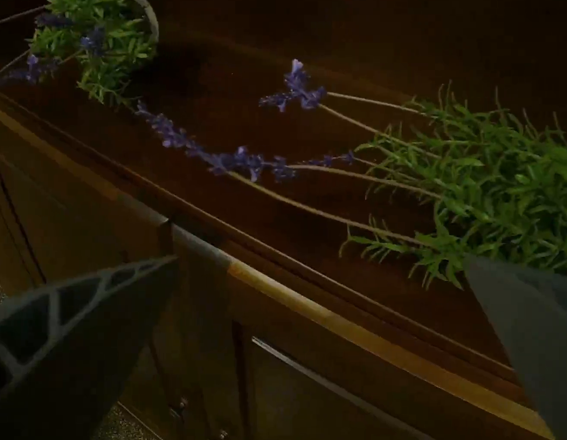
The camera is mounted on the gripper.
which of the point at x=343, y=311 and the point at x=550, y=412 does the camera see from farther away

the point at x=343, y=311

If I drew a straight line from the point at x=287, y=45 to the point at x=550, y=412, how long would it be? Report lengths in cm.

~51.7 cm

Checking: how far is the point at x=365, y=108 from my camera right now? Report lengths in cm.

~43.6 cm

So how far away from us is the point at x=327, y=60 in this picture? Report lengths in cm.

~49.7 cm

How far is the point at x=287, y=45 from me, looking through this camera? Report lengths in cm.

~51.9 cm

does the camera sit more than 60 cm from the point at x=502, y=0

no

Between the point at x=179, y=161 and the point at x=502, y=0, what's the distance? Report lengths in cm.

~33.6 cm

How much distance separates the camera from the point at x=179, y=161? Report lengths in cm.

~35.6 cm

